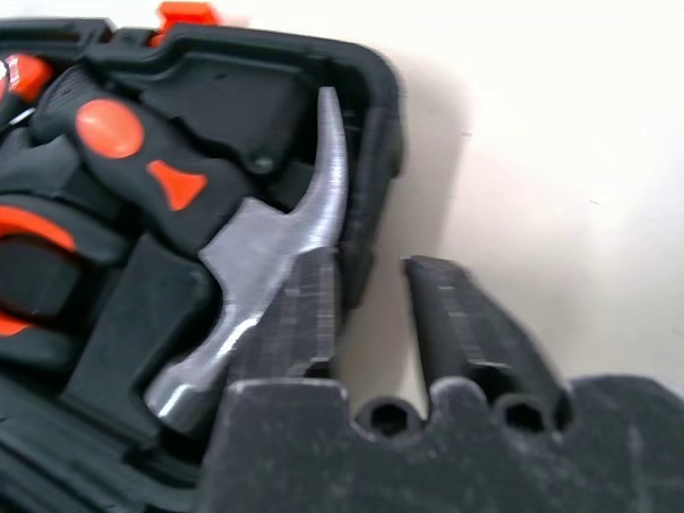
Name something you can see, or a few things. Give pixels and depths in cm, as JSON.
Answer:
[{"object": "hammer", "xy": [266, 266], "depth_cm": 12.3}]

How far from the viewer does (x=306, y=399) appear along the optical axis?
59 mm

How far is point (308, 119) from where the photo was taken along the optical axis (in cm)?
14.7

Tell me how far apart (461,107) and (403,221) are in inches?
1.61

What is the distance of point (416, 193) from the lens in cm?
13.2

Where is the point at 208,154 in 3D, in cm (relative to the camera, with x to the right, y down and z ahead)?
(-4.5, -3.4, 15.0)

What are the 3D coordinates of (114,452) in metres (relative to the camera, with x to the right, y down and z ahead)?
(-0.060, 0.052, 0.119)

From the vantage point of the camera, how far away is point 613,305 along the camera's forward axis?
0.109 metres

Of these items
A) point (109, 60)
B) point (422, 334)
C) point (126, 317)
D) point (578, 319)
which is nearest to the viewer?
point (422, 334)

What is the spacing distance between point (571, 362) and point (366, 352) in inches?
1.99

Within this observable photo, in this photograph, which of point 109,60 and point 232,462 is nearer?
point 232,462

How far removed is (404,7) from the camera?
0.157 meters

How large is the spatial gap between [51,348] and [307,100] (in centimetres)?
11.2

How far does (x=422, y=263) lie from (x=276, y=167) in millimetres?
63

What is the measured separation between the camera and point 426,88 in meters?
0.142

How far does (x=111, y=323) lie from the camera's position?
13.5 centimetres

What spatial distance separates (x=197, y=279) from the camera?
0.429ft

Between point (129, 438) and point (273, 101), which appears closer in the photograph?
point (129, 438)
